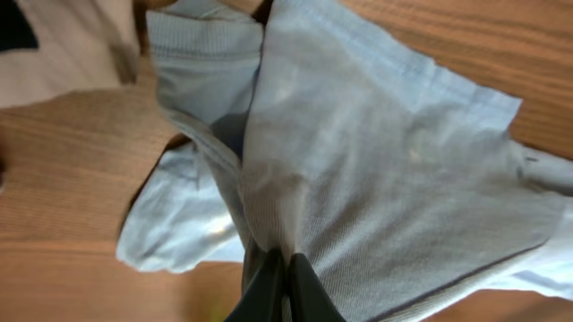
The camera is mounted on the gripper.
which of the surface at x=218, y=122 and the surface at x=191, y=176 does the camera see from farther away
The surface at x=191, y=176.

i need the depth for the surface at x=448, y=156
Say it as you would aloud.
Nine inches.

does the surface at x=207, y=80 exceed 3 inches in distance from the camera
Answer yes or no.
Yes.

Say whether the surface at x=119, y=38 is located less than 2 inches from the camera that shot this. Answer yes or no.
No.

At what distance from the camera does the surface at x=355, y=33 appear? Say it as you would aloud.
Six inches.

